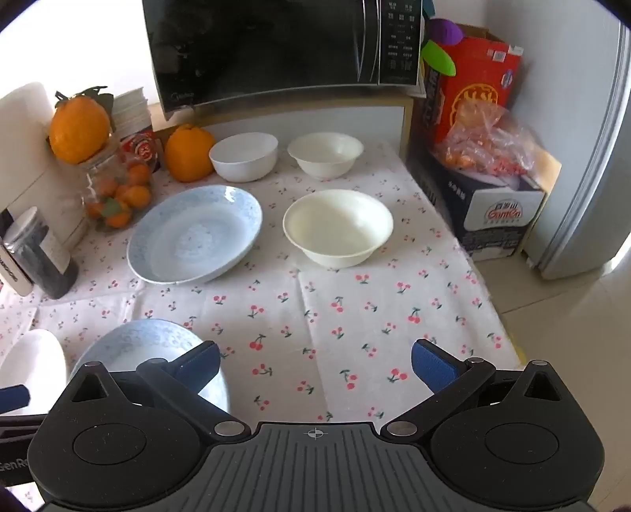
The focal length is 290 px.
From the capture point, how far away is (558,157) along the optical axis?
1.627ft

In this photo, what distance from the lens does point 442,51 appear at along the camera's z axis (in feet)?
1.319

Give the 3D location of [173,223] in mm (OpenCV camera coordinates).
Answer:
(-197, -67, 366)

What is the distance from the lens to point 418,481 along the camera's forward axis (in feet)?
0.125

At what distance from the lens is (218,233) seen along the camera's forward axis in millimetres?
352

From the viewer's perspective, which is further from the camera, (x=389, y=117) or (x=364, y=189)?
(x=389, y=117)

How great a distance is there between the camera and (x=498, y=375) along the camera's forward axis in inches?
3.09

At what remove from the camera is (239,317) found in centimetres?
27.3

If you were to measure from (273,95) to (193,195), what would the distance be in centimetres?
26.1

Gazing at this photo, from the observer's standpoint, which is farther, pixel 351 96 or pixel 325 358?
pixel 351 96

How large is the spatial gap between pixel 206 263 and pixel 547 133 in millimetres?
802

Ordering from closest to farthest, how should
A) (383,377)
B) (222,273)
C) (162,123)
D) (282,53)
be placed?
(383,377), (222,273), (282,53), (162,123)

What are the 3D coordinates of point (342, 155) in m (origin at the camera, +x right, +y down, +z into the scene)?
(0.041, -0.188, 0.449)

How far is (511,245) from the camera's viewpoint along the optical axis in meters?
0.686

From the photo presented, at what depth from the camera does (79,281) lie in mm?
306

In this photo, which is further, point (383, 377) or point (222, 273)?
point (222, 273)

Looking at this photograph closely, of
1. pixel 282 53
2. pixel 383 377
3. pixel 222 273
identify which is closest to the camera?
pixel 383 377

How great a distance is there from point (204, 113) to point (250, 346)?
0.438 m

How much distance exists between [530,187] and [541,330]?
357mm

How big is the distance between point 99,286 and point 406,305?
0.364m

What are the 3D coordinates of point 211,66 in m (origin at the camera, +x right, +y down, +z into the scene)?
(-0.162, -0.315, 0.349)

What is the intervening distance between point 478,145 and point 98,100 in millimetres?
724

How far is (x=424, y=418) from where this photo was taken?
6.2 cm
